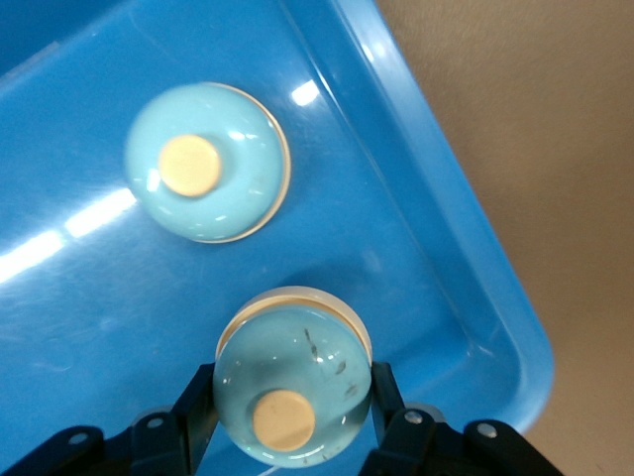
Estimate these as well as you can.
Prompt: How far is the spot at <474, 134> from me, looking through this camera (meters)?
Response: around 0.172 m

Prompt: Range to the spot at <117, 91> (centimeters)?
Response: around 16.0 cm

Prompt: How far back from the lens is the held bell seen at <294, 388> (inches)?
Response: around 4.9 in

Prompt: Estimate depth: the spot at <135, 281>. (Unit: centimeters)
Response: around 17.6 cm

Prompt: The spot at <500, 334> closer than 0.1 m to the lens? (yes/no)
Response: no

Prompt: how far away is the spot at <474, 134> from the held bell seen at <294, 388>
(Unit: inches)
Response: around 5.2 in

